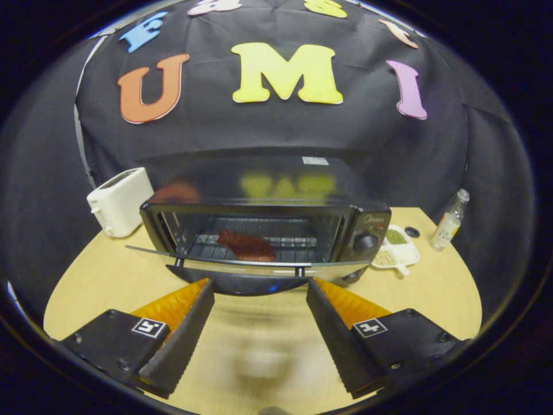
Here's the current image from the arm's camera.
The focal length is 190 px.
camera range gap the spot at (173, 174) over the white toaster located at (118, 202): 0.215 m
estimated depth of the small dark cap located at (412, 232): 0.430 m
depth to the black toaster oven located at (349, 222): 0.216 m
the spot at (389, 116) depth from viewpoint: 0.490 m
far object the white divided dish located at (398, 251) vs the spot at (271, 153): The spot at (271, 153)
farther target (the spot at (368, 200), the spot at (313, 78)): The spot at (313, 78)
viewer distance to the spot at (159, 234): 0.237 m
the spot at (125, 227) observed depth: 0.397 m
